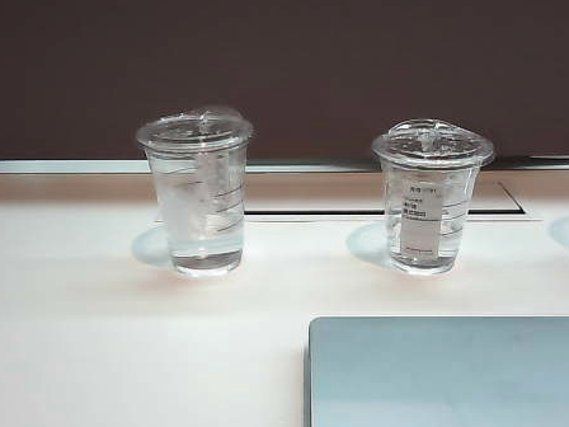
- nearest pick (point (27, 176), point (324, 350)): point (324, 350)
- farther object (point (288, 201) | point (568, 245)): point (288, 201)
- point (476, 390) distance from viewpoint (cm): 32
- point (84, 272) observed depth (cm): 51
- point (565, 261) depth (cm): 51
